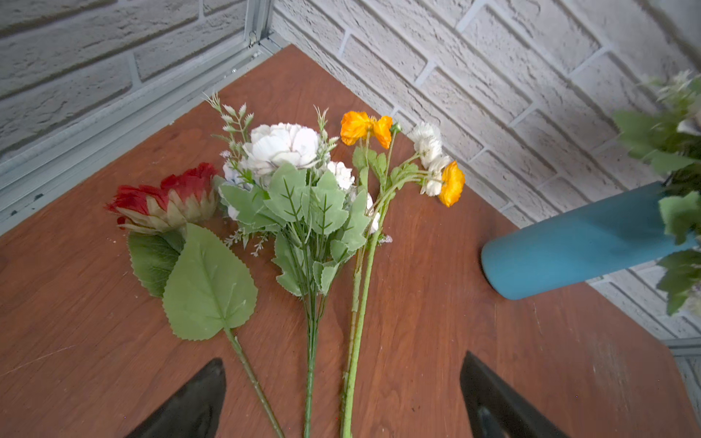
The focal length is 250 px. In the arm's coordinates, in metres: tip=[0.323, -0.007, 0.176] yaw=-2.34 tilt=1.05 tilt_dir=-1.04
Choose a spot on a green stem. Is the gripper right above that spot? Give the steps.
Green stem: at (227, 330)
Where the gripper would land: (264, 377)
Offset right in the picture ≈ -0.040 m
Offset up in the picture ≈ 0.032 m
Picture right, in the arm's axes = (cos(yaw), sin(yaw)) = (cos(-2.34), sin(-2.34)) = (-0.696, -0.718)
Picture up, in the arm's axes = (-sin(yaw), cos(yaw)) = (0.718, -0.696)
Move = offset right × picture right + offset up × picture up = -0.040 × (-0.696, -0.718) + 0.032 × (0.718, -0.696) = (0.051, 0.006) m
New position = tip + move = (0.323, -0.007) + (0.051, 0.006) = (0.374, -0.001) m
Distance to move = √(0.051² + 0.006²) = 0.051 m
Lined up (within 0.02 m)? 0.051 ≥ 0.02, so no
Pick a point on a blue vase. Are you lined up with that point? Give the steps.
Blue vase: at (607, 236)
Where the gripper would land: (264, 377)
Offset right in the picture ≈ 0.344 m
Offset up in the picture ≈ 0.131 m
Picture right, in the arm's axes = (cos(yaw), sin(yaw)) = (cos(-2.34), sin(-2.34)) = (-0.696, -0.718)
Picture up, in the arm's axes = (-sin(yaw), cos(yaw)) = (0.718, -0.696)
Move = offset right × picture right + offset up × picture up = 0.344 × (-0.696, -0.718) + 0.131 × (0.718, -0.696) = (-0.145, -0.338) m
New position = tip + move = (0.323, -0.007) + (-0.145, -0.338) = (0.178, -0.345) m
Distance to move = √((-0.145)² + (-0.338)²) = 0.368 m
Lined up (within 0.02 m)? 0.368 ≥ 0.02, so no
